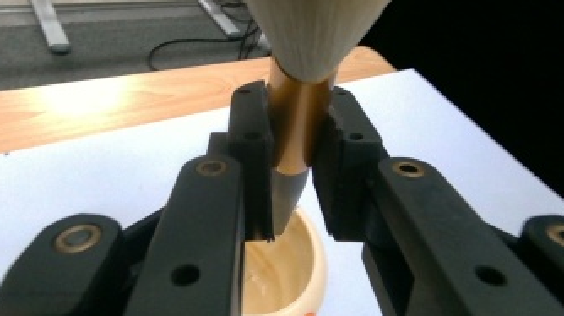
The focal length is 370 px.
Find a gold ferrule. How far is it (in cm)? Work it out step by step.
Location: (299, 100)
Edges: (270, 115), (320, 125)
Apparent size = sqrt((320 - 270)**2 + (125 - 115)**2) = 51 px
Real size ~ 1.4 cm
Depth = focal length * real size / apparent size = 370 * 1.4 / 51 = 10.2 cm
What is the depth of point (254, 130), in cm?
9.0
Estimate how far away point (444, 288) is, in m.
0.054
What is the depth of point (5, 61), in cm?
119.9
